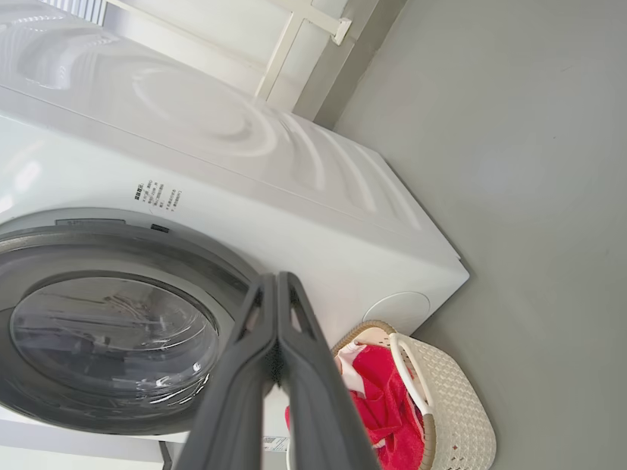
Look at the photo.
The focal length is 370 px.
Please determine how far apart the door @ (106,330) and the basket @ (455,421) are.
The estimated distance from the basket @ (455,421) to the door @ (106,330) is 0.499 metres.
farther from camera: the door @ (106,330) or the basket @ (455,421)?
Given the door @ (106,330) and the basket @ (455,421), the farther one from the lens is the door.
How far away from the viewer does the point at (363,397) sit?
As far as I can tell, the point at (363,397) is 0.552 metres from the camera.
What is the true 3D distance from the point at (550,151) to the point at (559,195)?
The segment joining the point at (550,151) and the point at (559,195) has a length of 0.071 metres.
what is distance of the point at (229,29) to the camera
Measured from the camera, the point at (229,29) is 1.122 metres away.
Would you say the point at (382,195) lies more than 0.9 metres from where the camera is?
Nope
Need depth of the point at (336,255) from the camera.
In camera coordinates, the point at (336,255) has a depth of 0.497 metres.
